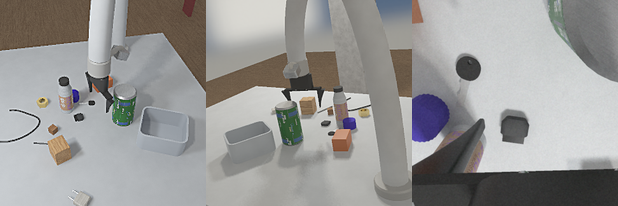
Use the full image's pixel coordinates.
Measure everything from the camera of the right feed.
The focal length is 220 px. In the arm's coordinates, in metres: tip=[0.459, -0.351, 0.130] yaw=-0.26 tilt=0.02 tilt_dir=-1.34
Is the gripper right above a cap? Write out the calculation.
Cap: pixel (422, 118)
Where the gripper would land: (550, 82)
Error right in the image: about -0.119 m
Error up in the image: about -0.021 m
Image right, in the arm's axes = (cos(yaw), sin(yaw)) = (cos(-0.26), sin(-0.26)) = (0.966, -0.257)
Image up, in the arm's axes = (-sin(yaw), cos(yaw)) = (0.257, 0.966)
Move = error right * image right + error up * image up = -0.119 * (0.966, -0.257) + (-0.021) * (0.257, 0.966) = (-0.120, 0.010) m
Goal = tip + move = (0.459, -0.351) + (-0.120, 0.010) = (0.339, -0.341) m
Distance to move = sqrt((-0.120)^2 + 0.010^2) = 0.120 m
Lined up (within 0.02 m)? 0.120 >= 0.02, so no
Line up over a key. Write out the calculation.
Key: pixel (467, 76)
Where the gripper would land: (550, 82)
Error right in the image: about -0.079 m
Error up in the image: about 0.010 m
Image right, in the arm's axes = (cos(yaw), sin(yaw)) = (cos(-0.26), sin(-0.26)) = (0.966, -0.257)
Image up, in the arm's axes = (-sin(yaw), cos(yaw)) = (0.257, 0.966)
Move = error right * image right + error up * image up = -0.079 * (0.966, -0.257) + 0.010 * (0.257, 0.966) = (-0.074, 0.030) m
Goal = tip + move = (0.459, -0.351) + (-0.074, 0.030) = (0.385, -0.321) m
Distance to move = sqrt((-0.074)^2 + 0.030^2) = 0.080 m
Lined up before the move (within 0.02 m)? 0.080 >= 0.02, so no
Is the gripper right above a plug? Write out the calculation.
Plug: pixel (514, 129)
Where the gripper would land: (550, 82)
Error right in the image: about -0.037 m
Error up in the image: about -0.046 m
Image right, in the arm's axes = (cos(yaw), sin(yaw)) = (cos(-0.26), sin(-0.26)) = (0.966, -0.257)
Image up, in the arm's axes = (-sin(yaw), cos(yaw)) = (0.257, 0.966)
Move = error right * image right + error up * image up = -0.037 * (0.966, -0.257) + (-0.046) * (0.257, 0.966) = (-0.048, -0.035) m
Goal = tip + move = (0.459, -0.351) + (-0.048, -0.035) = (0.411, -0.386) m
Distance to move = sqrt((-0.048)^2 + (-0.035)^2) = 0.059 m
Lined up (within 0.02 m)? 0.059 >= 0.02, so no
